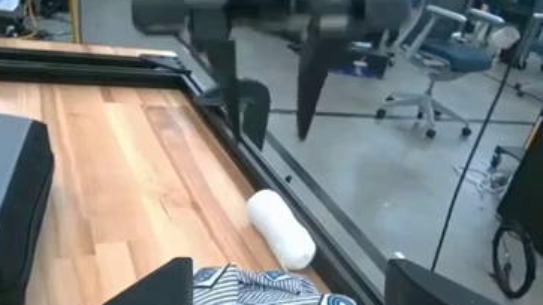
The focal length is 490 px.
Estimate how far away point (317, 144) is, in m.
2.762
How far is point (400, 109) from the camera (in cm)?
362.0
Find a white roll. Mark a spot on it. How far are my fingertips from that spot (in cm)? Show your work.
Where the fingertips would meet: pixel (297, 276), depth ≈ 10.9 cm
White roll: pixel (277, 225), depth ≈ 37.5 cm
Ahead = object depth - fingertip depth = 37.5 - 10.9 = 26.6 cm
Right of the fingertips ≈ 1.1 cm
Down from the fingertips ≈ 0.6 cm
Straight-line distance = √(ahead² + right² + down²) = √(26.6² + 1.1² + 0.6²) = 26.6 cm
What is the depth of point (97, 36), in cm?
350.6
